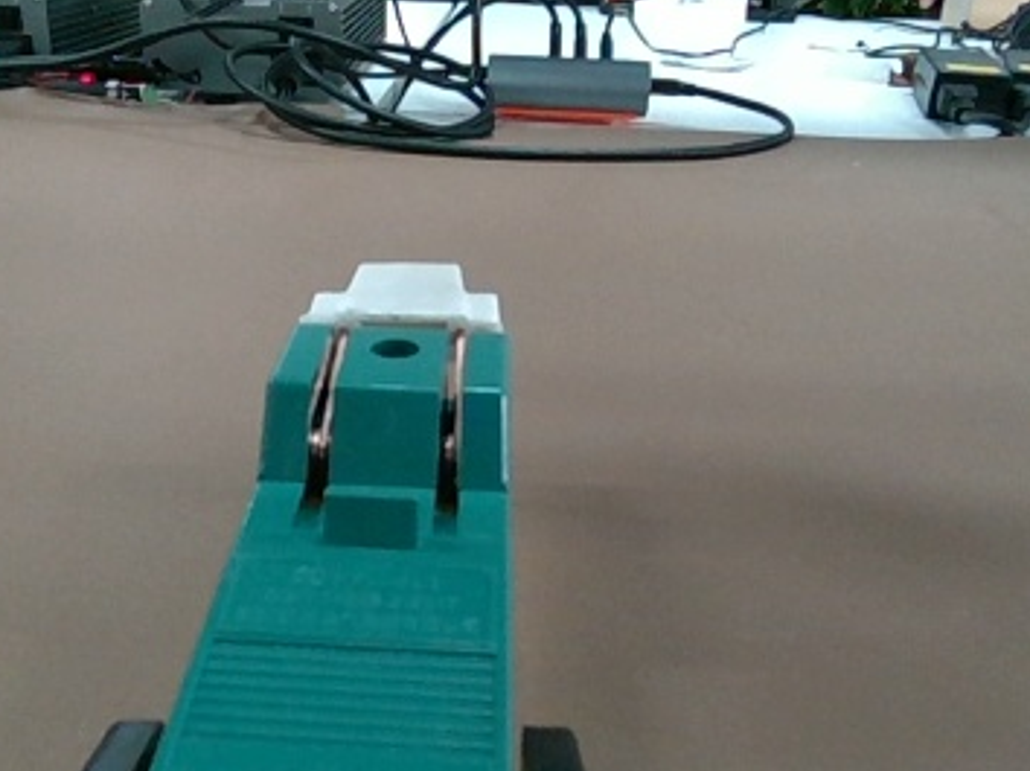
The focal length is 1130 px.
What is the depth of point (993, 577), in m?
0.226
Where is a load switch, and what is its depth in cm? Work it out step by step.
Location: (370, 635)
Opposite edges: (208, 618), (510, 618)
Size in pixels = 510 − 208 = 302 px
Physical size ≈ 4.3 cm
Distance from the camera = focal length × physical size ÷ size in pixels = 1130 × 4.3 ÷ 302 = 16.1 cm
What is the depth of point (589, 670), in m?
0.198
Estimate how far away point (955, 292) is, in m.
0.382
